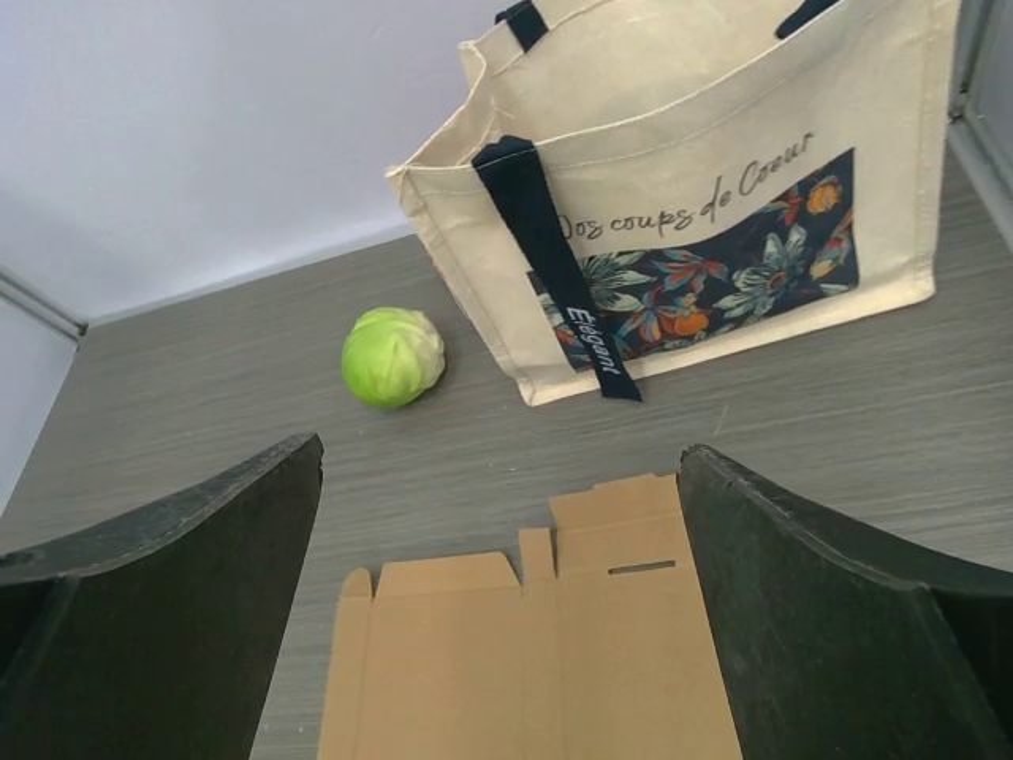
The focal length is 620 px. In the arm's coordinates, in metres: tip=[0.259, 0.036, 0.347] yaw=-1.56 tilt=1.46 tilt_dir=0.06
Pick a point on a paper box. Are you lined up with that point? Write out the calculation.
Paper box: at (586, 661)
Where the gripper would land if lowered vertically: (691, 664)
Offset right in the image: about -0.072 m
Offset up in the image: about 0.006 m
Image right, in the arm's axes = (cos(yaw), sin(yaw)) = (cos(-1.56), sin(-1.56)) = (0.011, -1.000)
Image up, in the arm's axes = (-sin(yaw), cos(yaw)) = (1.000, 0.011)
Move = offset right * image right + offset up * image up = -0.072 * (0.011, -1.000) + 0.006 * (1.000, 0.011) = (0.005, 0.072) m
Target = tip + move = (0.259, 0.036) + (0.005, 0.072) = (0.264, 0.108) m
Distance to move = sqrt(0.005^2 + 0.072^2) = 0.072 m
Lined up (within 0.02 m)? 0.072 >= 0.02, so no
